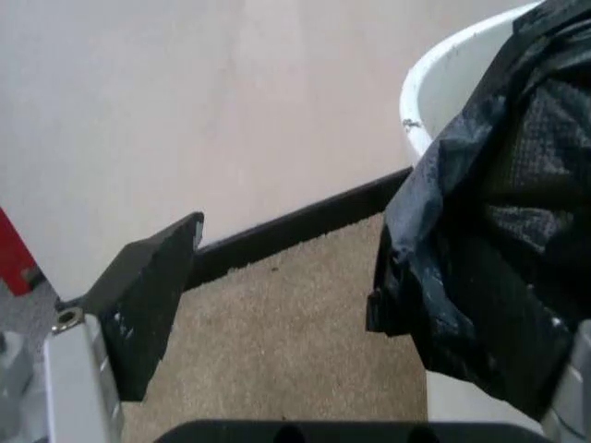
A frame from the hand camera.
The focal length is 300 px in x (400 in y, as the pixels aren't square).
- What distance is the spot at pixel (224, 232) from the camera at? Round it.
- 20 inches
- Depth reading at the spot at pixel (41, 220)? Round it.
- 17 inches
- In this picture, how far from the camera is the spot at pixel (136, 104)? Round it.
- 16 inches
